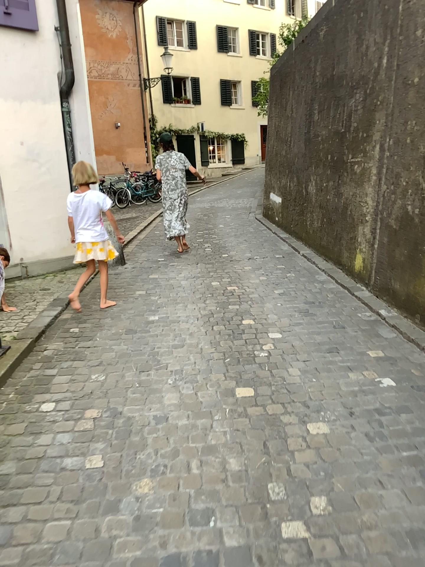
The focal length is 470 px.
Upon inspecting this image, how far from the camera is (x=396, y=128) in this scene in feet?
13.0

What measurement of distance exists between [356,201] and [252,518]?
11.9 ft

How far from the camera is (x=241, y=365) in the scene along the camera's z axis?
10.2ft

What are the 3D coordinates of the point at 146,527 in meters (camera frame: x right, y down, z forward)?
(-0.26, 0.94, 1.81)

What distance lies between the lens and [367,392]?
2.73 m

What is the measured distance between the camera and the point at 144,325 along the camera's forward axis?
3.83m

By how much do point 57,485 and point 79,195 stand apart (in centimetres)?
262

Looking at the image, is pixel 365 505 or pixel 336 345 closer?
pixel 365 505

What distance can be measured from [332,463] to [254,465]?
35 centimetres

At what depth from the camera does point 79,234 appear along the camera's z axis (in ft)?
13.3

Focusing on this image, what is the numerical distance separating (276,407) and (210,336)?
1.09 meters

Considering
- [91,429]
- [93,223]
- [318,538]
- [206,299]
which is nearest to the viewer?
[318,538]

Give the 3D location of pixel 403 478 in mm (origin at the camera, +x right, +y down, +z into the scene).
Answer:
(815, 845, 2035)

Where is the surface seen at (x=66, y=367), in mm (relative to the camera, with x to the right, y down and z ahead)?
(-965, 564, 3109)

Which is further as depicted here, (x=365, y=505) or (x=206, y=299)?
(x=206, y=299)

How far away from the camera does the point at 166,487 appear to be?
6.63 ft

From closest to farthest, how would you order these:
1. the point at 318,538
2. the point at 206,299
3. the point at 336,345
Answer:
the point at 318,538
the point at 336,345
the point at 206,299

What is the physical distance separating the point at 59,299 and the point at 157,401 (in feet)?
6.90

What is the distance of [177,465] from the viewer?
7.07 ft

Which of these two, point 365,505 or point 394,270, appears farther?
point 394,270

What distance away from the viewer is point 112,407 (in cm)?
264

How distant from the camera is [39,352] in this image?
334cm

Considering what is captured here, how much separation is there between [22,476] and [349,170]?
163 inches
